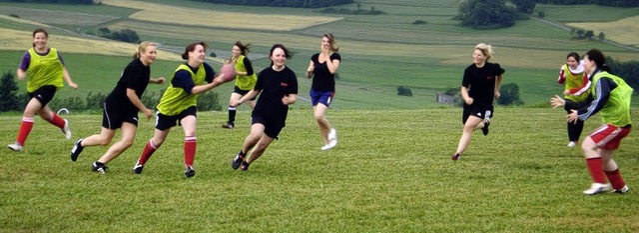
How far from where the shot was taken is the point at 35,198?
12859mm

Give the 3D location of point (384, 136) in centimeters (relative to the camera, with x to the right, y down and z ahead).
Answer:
(160, 49, 2284)

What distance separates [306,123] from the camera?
2694 cm

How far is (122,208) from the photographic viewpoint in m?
12.2

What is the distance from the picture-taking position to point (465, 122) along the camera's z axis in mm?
17500

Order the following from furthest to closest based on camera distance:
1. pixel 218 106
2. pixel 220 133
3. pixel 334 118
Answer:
pixel 218 106
pixel 334 118
pixel 220 133

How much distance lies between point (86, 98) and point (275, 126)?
1978 inches

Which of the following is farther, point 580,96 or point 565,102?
point 580,96

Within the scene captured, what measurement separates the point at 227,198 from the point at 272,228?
6.53ft

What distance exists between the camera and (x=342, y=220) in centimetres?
1162

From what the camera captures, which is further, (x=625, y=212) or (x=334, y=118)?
(x=334, y=118)

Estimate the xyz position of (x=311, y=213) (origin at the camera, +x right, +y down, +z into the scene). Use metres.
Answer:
(-0.11, 1.25, 12.05)

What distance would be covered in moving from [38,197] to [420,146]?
31.4 feet

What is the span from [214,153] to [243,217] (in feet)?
22.7

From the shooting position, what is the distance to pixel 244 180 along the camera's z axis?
1474cm

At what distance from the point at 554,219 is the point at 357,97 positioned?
66.3 metres

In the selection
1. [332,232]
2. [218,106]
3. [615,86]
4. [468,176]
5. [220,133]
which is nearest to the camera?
[332,232]

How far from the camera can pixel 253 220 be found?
11.6 m

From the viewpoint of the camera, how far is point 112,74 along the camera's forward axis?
78.8 metres

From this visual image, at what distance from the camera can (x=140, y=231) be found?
36.1 ft

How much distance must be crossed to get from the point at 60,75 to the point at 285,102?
5334mm

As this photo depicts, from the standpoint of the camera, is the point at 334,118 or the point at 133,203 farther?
the point at 334,118

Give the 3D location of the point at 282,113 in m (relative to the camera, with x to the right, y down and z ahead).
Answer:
(-0.62, -0.05, 15.38)
